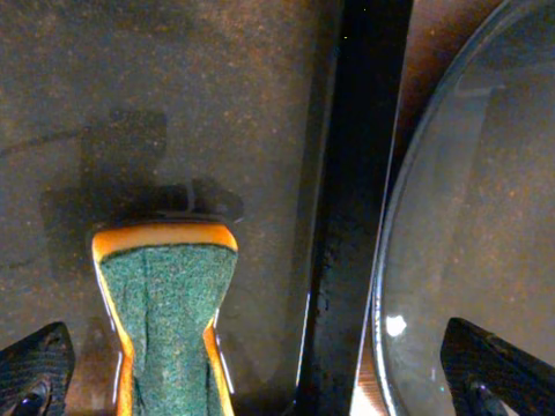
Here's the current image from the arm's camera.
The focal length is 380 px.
(1) am I lined up on the rectangular tray @ [27, 138] to within 5cm
Solution: no
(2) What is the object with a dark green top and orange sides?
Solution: It looks like a sponge with a green scouring side.
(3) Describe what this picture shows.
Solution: A green and orange sponge lies on a dark, wet-looking flat surface with a raised black edge, next to a round, shiny, glass-like object, with dark gripper fingertips at the bottom corners.
